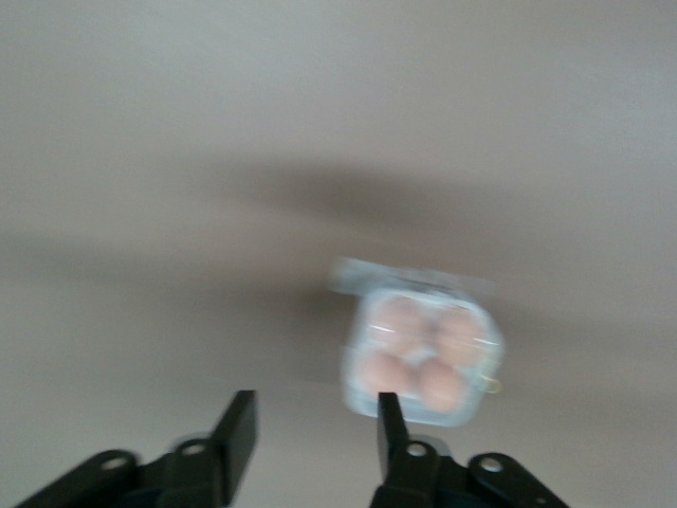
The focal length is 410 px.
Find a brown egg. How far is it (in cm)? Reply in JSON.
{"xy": [440, 385], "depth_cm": 34.0}
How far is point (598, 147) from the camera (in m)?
0.32
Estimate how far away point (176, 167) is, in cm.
29.3
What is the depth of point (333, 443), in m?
0.40
